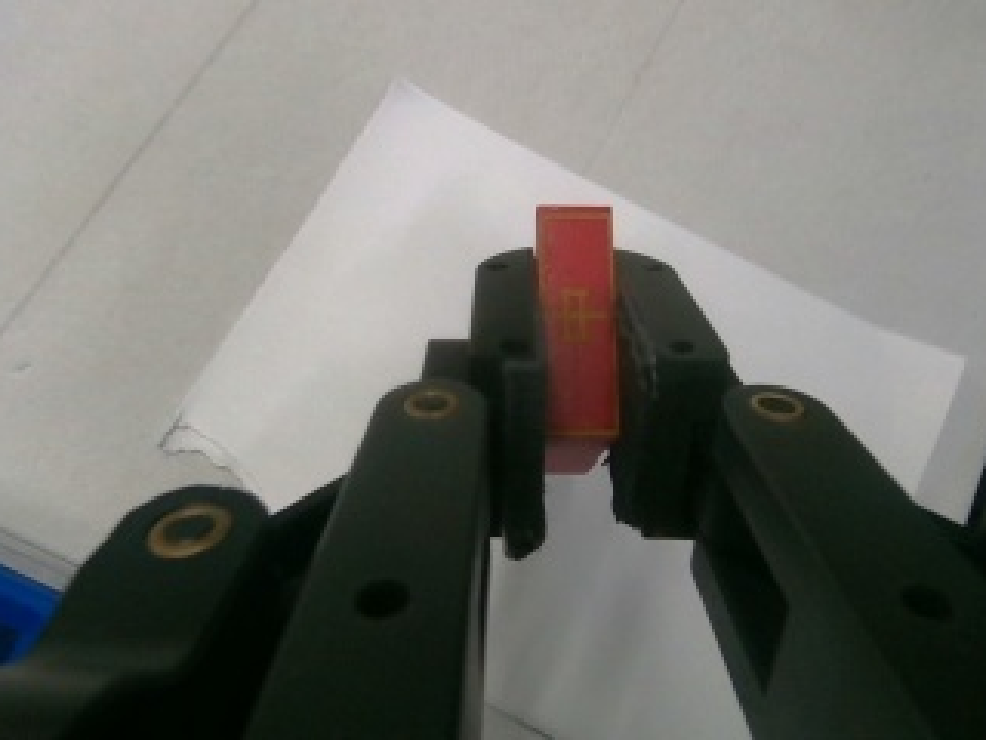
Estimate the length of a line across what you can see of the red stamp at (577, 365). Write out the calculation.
True span ~ 4.4 cm
Edge pixels: (577, 205), (577, 473)
Span in the image = 473 - 205 = 268 px
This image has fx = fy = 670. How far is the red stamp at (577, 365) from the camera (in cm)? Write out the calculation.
Distance from the camera = focal length * true span / span in the image = 670 * 4.4 / 268 = 11.0 cm
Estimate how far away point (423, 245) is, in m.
0.150
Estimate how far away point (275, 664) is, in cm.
4.8
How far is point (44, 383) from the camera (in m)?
0.138
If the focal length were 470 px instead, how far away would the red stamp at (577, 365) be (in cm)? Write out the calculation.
Distance from the camera = focal length * true span / span in the image = 470 * 4.4 / 268 = 7.7 cm
